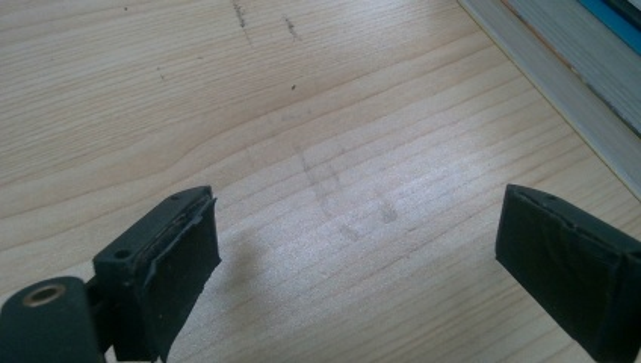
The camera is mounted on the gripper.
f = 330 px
Is it the point at (451, 310) or the point at (569, 247) that's farther from the camera? Tell me briefly. -> The point at (451, 310), I'd say.
So how far away from us is the point at (259, 266) in this picture? Tell me briefly. -> It's about 115mm away.
How far from the camera would you say the point at (210, 285) is? Tell me briefly. -> I'd say 112mm.
How far is the point at (383, 295) from where the picture was taken? Tell me briefly. -> Roughly 111mm.
Tell me: the point at (73, 123) or the point at (563, 262), which is nearer the camera? Tell me briefly. -> Closer: the point at (563, 262)
